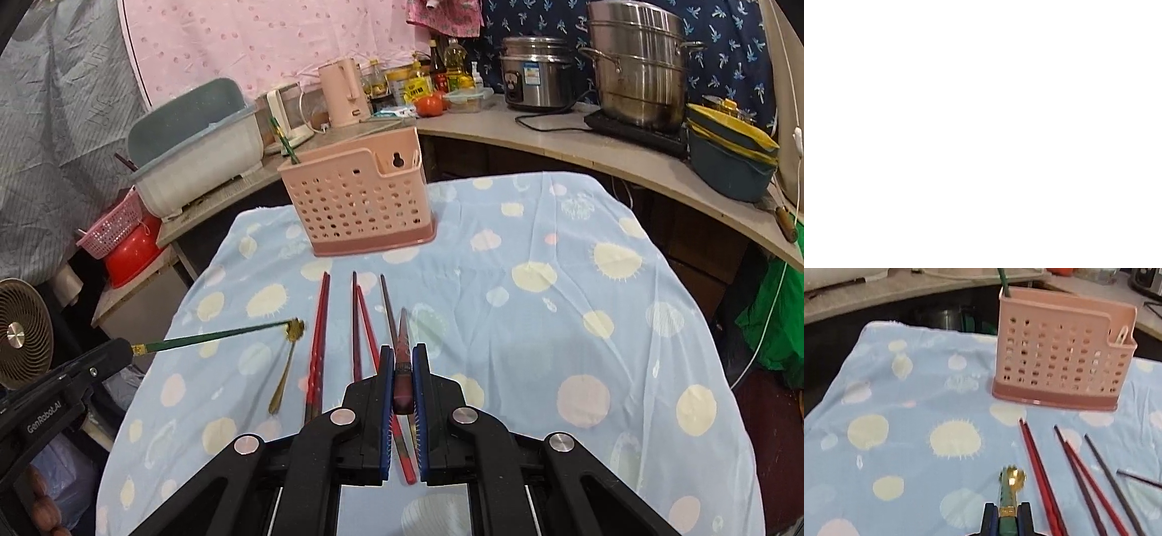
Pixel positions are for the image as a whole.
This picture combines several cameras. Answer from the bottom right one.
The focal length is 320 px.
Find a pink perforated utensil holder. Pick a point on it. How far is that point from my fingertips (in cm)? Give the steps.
Where the fingertips would meet: pixel (1006, 512), depth ≈ 13.1 cm
Pink perforated utensil holder: pixel (1063, 351), depth ≈ 39.4 cm
Forward = object depth - fingertip depth = 39.4 - 13.1 = 26.3 cm
Right of the fingertips ≈ 7.2 cm
Down from the fingertips ≈ -13.3 cm
Straight-line distance = √(forward² + right² + down²) = √(26.3² + 7.2² + (-13.3)²) = 30.3 cm
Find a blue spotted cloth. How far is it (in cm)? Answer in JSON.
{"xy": [882, 486], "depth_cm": 30.6}
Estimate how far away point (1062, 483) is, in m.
0.338
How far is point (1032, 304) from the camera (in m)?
0.354
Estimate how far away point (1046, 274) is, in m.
0.881
